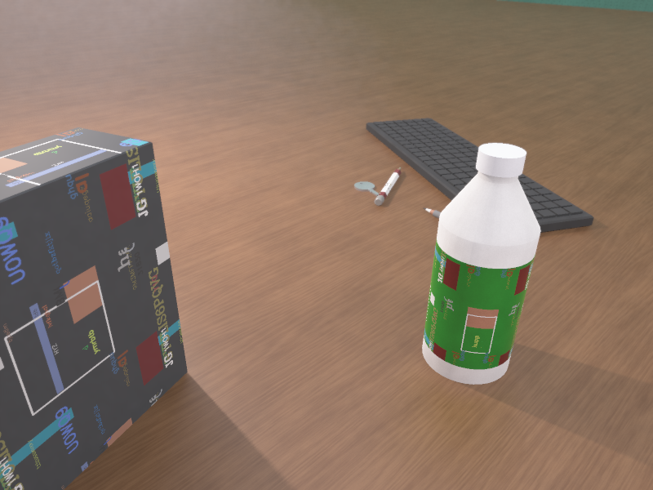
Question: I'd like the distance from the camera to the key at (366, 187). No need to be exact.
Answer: 72 cm

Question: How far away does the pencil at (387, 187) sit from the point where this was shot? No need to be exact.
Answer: 70 cm

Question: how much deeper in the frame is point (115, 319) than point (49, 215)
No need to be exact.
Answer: 6 cm

